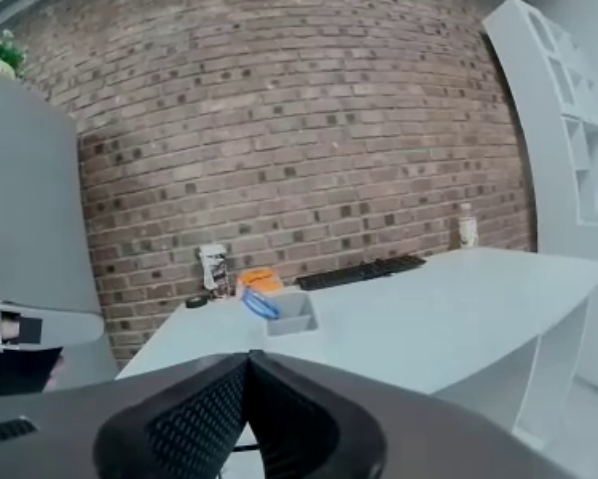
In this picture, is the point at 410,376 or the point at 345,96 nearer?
the point at 410,376

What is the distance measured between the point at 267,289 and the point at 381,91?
0.895 m

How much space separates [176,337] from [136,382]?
536 mm

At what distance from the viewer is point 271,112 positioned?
2.676ft

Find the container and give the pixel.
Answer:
(291, 312)

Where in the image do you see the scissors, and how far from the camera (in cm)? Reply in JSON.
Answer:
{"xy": [260, 300], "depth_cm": 44.2}

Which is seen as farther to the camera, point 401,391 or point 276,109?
point 276,109

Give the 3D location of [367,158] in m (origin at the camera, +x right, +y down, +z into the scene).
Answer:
(0.267, -0.303, 0.900)

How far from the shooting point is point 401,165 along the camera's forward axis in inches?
36.66

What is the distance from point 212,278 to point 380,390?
719 mm

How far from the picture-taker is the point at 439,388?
10.98 inches

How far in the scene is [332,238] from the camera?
89.2 cm

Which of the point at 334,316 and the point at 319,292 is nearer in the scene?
the point at 334,316

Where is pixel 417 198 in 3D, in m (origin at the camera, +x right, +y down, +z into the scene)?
(0.481, -0.160, 0.954)

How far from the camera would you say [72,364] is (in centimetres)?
46.3

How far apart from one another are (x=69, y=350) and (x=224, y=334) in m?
0.495

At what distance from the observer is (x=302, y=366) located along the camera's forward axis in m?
0.093

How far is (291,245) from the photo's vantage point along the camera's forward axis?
0.863m

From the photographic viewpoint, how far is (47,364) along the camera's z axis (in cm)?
12.2
